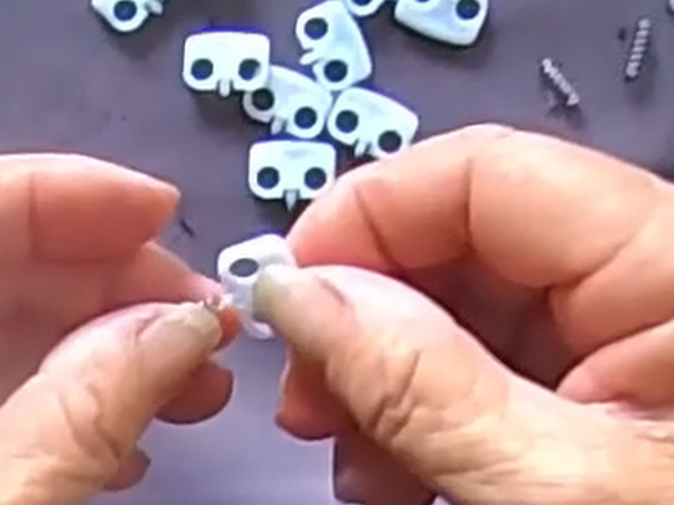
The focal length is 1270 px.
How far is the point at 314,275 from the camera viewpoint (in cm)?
20.4

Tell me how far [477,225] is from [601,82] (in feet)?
0.331

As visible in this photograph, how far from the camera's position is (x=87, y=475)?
0.197m

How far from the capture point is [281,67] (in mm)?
279

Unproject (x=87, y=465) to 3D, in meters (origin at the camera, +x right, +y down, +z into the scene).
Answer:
(-0.039, 0.034, 0.197)

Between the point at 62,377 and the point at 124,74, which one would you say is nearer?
the point at 62,377

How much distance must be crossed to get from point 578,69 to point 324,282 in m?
0.108

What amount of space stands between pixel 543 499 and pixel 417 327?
31mm

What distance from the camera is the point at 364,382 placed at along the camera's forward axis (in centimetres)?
19.6

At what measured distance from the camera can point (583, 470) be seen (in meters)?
0.184

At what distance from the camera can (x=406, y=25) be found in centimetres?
28.2

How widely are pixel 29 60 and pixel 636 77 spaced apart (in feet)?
0.429

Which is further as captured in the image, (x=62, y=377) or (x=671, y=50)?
(x=671, y=50)

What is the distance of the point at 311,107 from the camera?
0.281m

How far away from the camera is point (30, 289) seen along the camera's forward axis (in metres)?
0.210

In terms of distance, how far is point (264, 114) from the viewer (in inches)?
11.00

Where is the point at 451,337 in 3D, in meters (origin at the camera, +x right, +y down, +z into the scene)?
(0.016, 0.013, 0.196)

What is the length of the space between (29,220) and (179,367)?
35 mm

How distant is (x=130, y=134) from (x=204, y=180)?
19mm

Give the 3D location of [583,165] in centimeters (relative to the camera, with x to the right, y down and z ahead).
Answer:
(3.5, -1.3, 19.6)
